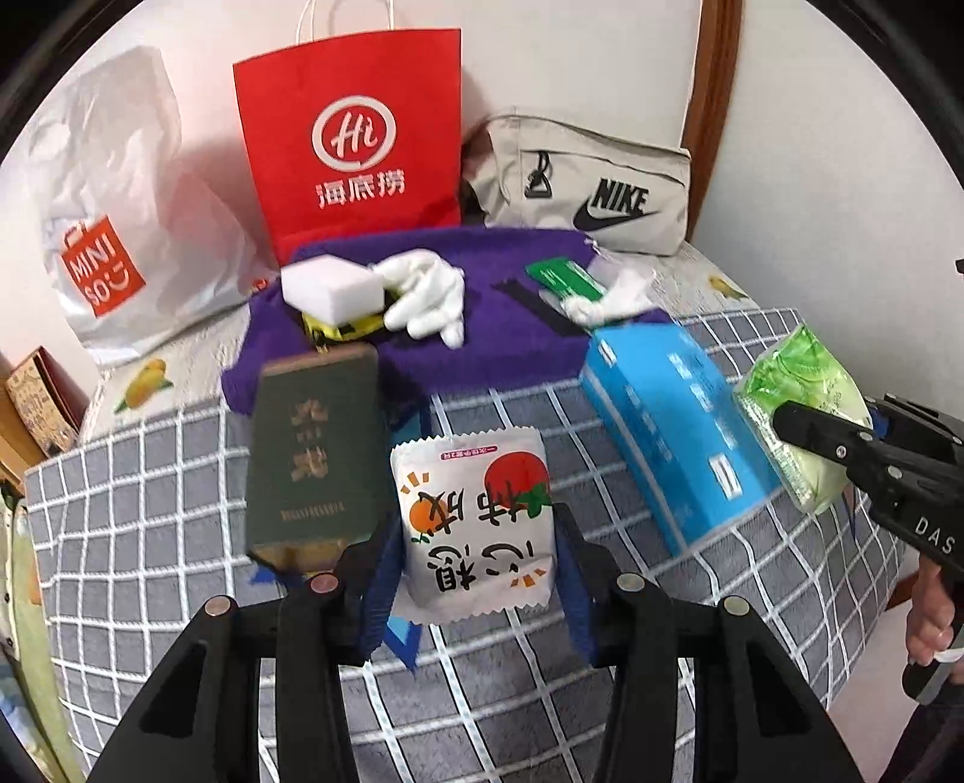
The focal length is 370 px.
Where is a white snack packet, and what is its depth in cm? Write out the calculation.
Location: (476, 518)
Opposite edges: (403, 530), (553, 521)
Span in the image = √((553 - 403)² + (530 - 521)²) = 150 px
Actual span ≈ 4.4 cm
Distance from the camera = focal length × actual span / span in the image = 370 × 4.4 / 150 = 10.9 cm
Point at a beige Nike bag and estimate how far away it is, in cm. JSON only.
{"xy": [591, 187], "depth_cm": 37.0}
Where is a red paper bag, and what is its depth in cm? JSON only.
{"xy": [356, 157], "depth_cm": 29.6}
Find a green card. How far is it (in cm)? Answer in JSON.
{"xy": [564, 280], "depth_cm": 35.4}
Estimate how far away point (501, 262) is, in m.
0.384
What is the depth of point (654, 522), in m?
0.218
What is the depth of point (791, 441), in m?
0.123
